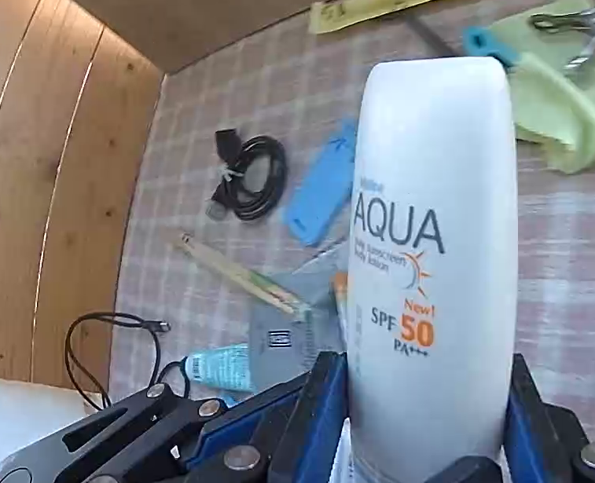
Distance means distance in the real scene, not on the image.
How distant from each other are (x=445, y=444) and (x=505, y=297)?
0.036 m

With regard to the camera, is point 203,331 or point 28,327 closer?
point 203,331

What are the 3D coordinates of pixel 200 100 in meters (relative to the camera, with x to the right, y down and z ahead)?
(-0.096, -0.130, 0.442)

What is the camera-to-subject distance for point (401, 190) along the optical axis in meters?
0.095

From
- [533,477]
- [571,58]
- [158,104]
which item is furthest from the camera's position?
[158,104]

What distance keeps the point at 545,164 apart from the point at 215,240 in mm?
252

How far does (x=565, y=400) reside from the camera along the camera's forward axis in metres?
0.172

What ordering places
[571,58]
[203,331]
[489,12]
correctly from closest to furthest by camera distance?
1. [571,58]
2. [489,12]
3. [203,331]

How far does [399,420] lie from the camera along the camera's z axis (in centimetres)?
10.2

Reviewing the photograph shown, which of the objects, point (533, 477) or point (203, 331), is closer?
point (533, 477)

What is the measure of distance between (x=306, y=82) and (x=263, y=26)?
0.305ft

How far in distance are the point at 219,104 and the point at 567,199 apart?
0.313 metres

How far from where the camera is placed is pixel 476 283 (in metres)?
0.089

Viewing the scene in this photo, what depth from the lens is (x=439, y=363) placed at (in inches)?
3.70

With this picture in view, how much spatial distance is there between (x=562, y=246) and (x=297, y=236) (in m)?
0.163

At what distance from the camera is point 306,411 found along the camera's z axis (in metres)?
0.097

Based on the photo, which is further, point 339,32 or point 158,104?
point 158,104

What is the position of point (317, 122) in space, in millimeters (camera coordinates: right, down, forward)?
(12, -79, 316)

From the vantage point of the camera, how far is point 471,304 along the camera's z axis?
0.090m

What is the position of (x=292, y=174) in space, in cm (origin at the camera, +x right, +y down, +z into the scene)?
(-0.4, -4.4, 32.4)

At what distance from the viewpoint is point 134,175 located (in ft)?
1.712

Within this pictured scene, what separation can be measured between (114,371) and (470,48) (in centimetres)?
45.3

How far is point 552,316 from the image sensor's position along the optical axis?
18.4 cm
